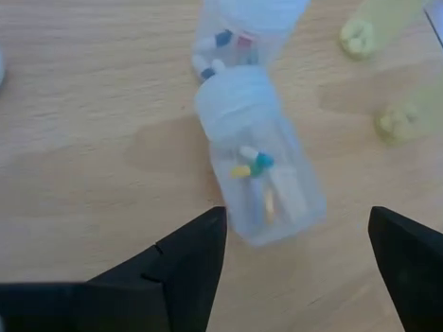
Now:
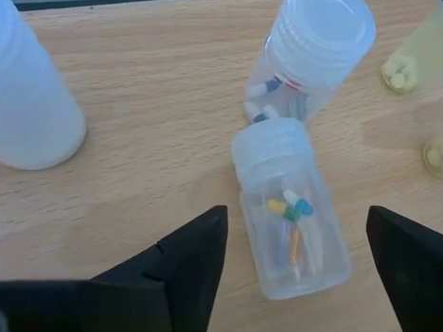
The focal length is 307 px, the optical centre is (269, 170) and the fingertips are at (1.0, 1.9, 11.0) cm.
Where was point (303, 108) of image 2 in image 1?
[253, 62]
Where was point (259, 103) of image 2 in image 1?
[208, 57]
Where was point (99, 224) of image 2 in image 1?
[23, 175]
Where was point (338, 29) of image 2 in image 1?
out of view
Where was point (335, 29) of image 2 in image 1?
out of view
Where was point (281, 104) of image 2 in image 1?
[231, 59]
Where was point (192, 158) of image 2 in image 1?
[133, 110]
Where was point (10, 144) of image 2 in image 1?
out of view
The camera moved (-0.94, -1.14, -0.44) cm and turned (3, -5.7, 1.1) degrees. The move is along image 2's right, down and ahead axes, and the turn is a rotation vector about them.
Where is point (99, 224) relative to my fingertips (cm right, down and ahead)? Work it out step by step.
Match in image 1: (23, 175)
Lens distortion: small
Without the rotation = (23, 175) rotated by (-3, 5.7, -1.1) degrees = (69, 194)
Shift in x = 69 - 99 = -30 px
Pixels from centre = 69 - 269 = -200 px
Depth = (focal length * move right - pixels from centre * move ahead) / shift = (307 * (-0.94) - (-200) * (-0.44)) / (-30) = (-288.58 - 88) / (-30) = -376.58 / (-30) = 12.6 cm
Right of the camera = (x - centre x) * depth / focal length = (99 - 269) * 12.6 / 307 = -7.0 cm
Down from the camera = (y - centre y) * depth / focal length = (224 - 170) * 12.6 / 307 = 2.2 cm
Offset = (right, down, depth) - fingertips = (-7.0, 2.2, 12.6) - (1.0, 1.9, 11.0) = (-8.0, 0.3, 1.6) cm
Between the fingers? no
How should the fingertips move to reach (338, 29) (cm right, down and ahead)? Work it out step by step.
Match in image 1: out of view, so can't triangulate
Depth ≈ 9.8 cm
Right of the camera = (x - centre x) * depth / focal length = (338 - 269) * 9.8 / 307 = 2.2 cm
Down from the camera = (y - centre y) * depth / focal length = (29 - 170) * 9.8 / 307 = -4.5 cm
Offset = (right, down, depth) - fingertips = (2.2, -4.5, 9.8) - (1.0, 1.9, 11.0) = (1.2, -6.4, -1.2) cm
Between the fingers? no
